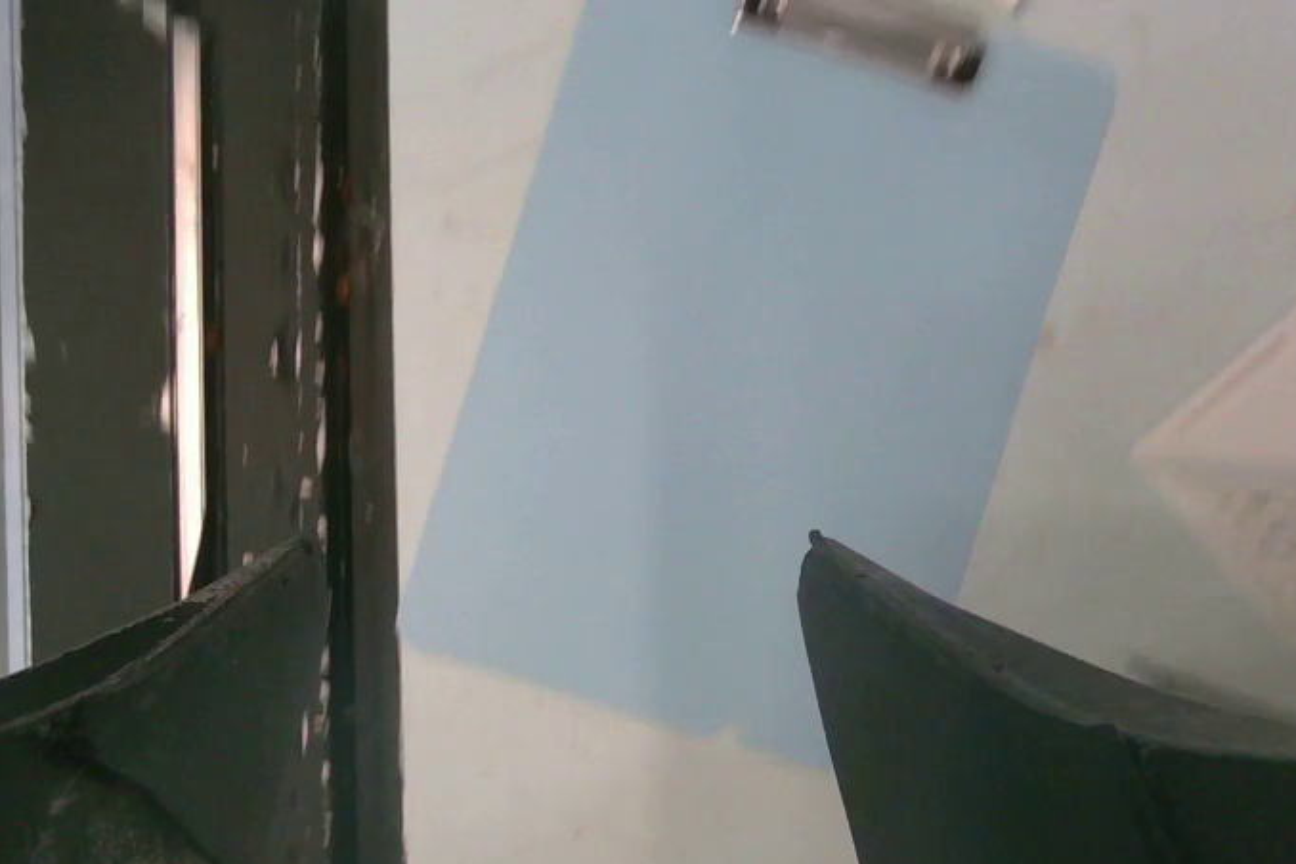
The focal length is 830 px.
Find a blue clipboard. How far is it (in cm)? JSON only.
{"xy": [798, 220], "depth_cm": 33.5}
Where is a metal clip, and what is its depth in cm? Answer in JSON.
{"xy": [910, 37], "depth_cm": 32.6}
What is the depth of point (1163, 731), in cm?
6.6
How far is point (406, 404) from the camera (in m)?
0.335
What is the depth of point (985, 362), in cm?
33.8
